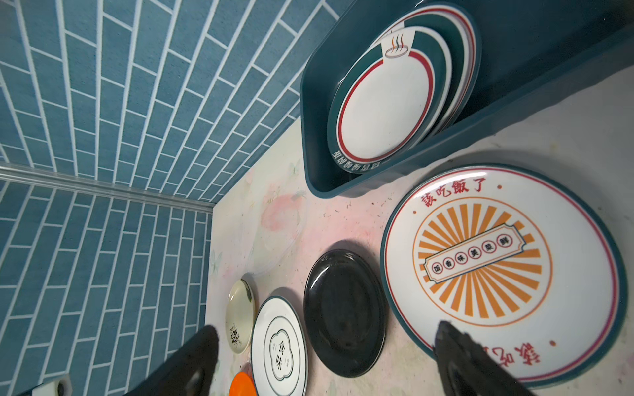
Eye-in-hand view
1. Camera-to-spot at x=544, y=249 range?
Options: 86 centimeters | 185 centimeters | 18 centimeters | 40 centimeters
18 centimeters
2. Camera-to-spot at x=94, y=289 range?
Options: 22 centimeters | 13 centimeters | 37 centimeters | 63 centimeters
63 centimeters
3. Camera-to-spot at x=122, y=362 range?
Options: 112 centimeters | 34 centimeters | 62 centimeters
62 centimeters
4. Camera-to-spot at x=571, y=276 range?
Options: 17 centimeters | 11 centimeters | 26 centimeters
17 centimeters
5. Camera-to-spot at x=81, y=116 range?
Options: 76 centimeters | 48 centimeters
48 centimeters
